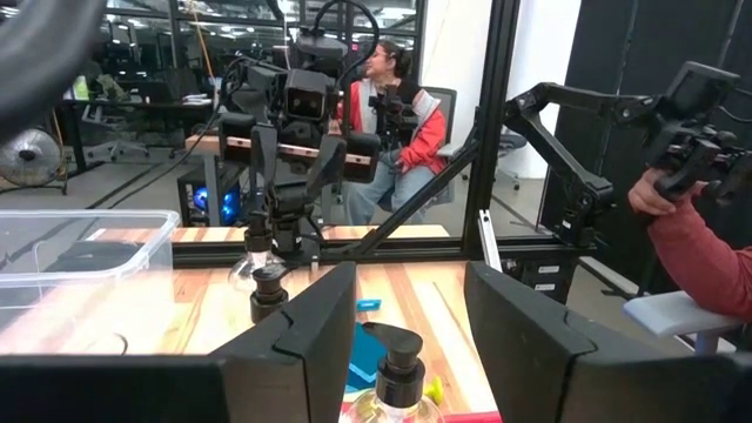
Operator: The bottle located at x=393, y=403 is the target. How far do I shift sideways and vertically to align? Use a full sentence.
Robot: Lining the jaws up with the bottle located at x=393, y=403 requires a translation of 2mm to the left and 134mm down.
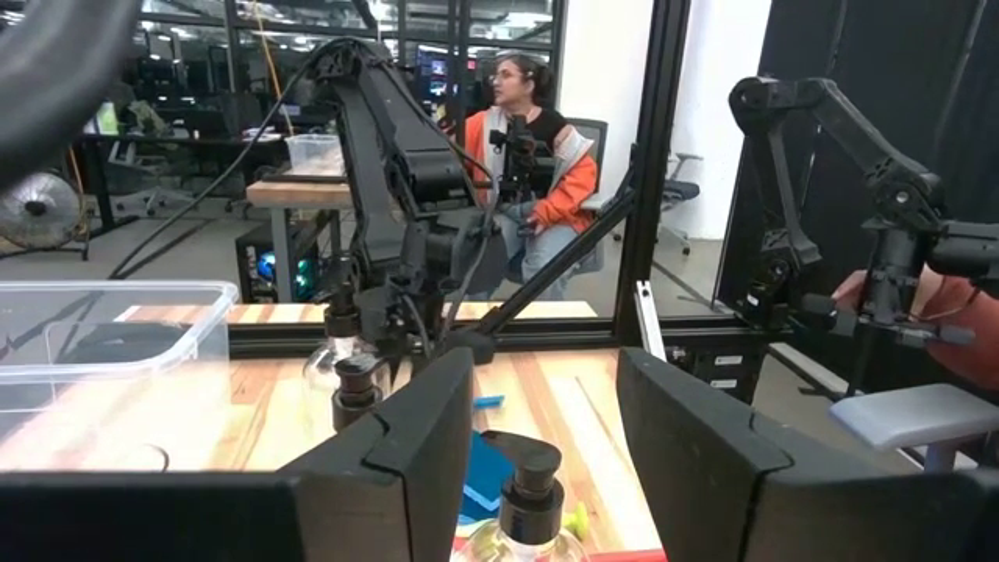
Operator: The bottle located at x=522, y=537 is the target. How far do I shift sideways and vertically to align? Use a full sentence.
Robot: Lining the jaws up with the bottle located at x=522, y=537 requires a translation of 2mm to the left and 135mm down.
